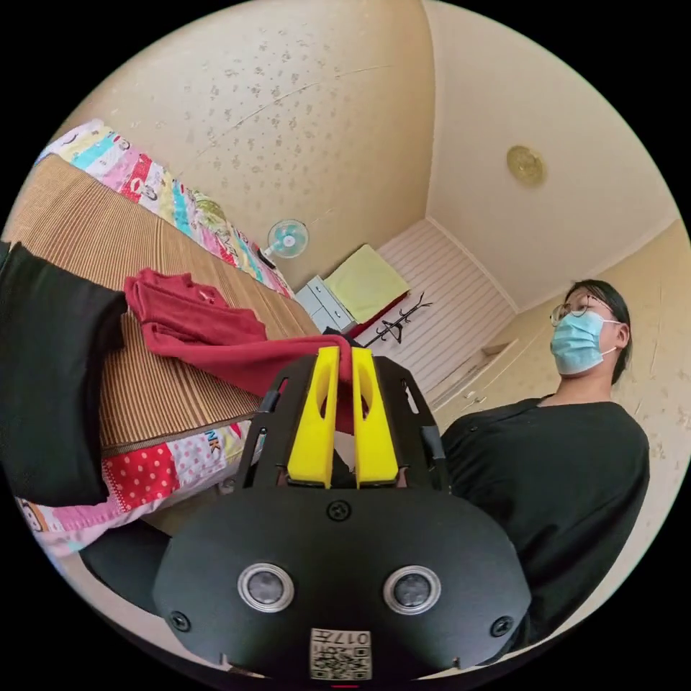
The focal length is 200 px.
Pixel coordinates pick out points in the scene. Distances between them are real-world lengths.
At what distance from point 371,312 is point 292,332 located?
1.599 metres

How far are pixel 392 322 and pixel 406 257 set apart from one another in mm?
1020

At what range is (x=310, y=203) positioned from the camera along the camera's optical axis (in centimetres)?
153.5

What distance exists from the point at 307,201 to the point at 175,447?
6.467ft

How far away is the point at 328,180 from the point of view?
1.394 meters

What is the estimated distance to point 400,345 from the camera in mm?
2697

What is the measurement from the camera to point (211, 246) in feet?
2.646

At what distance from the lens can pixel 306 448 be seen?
0.069 m

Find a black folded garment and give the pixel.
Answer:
[50, 389]

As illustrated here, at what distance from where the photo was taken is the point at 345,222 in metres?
2.006

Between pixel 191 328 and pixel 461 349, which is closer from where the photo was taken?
pixel 191 328

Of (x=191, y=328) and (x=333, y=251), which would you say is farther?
(x=333, y=251)

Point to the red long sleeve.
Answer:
[209, 339]

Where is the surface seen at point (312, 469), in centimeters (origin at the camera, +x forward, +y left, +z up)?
(6.2, 1.2, -4.0)

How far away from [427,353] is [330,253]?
5.959 ft

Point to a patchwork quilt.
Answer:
[143,468]

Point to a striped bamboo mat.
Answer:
(93, 244)

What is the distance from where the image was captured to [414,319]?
2.679 metres

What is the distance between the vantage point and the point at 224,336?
490 millimetres

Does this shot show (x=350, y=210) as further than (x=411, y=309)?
No

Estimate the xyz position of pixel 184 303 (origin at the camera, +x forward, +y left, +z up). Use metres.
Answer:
(0.389, 0.395, 0.121)
